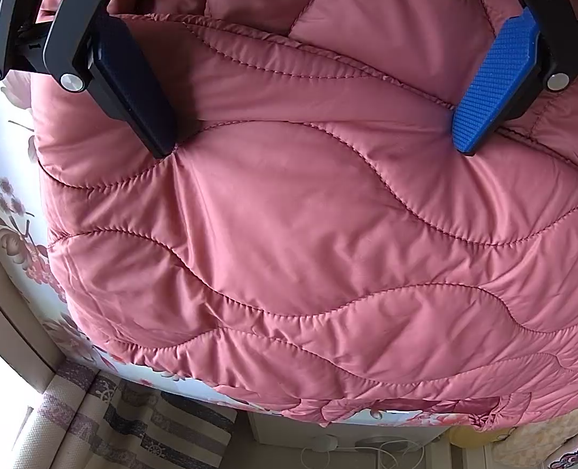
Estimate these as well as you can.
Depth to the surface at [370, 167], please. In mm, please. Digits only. 99
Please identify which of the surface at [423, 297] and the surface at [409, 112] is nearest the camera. surface at [409, 112]
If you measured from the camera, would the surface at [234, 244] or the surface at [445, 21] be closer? surface at [445, 21]
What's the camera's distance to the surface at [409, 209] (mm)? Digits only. 102
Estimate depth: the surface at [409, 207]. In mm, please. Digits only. 101
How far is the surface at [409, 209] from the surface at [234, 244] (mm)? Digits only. 60
